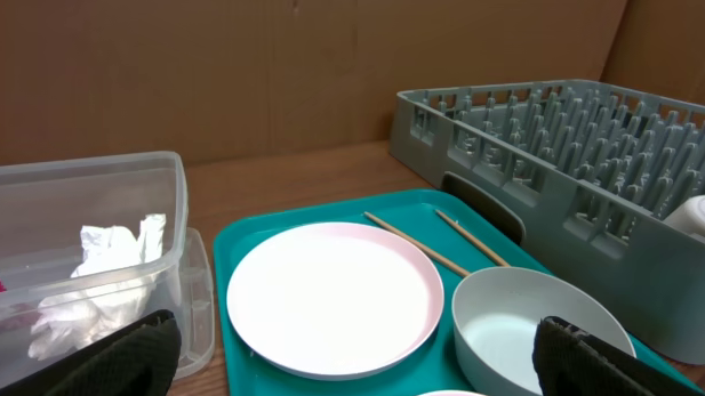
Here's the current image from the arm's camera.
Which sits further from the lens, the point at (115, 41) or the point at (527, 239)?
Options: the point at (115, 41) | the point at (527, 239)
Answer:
the point at (115, 41)
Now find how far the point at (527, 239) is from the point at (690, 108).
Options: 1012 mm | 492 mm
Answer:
492 mm
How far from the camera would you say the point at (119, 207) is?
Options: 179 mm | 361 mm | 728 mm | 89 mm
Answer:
361 mm
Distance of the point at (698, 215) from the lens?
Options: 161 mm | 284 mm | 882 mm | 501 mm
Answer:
284 mm
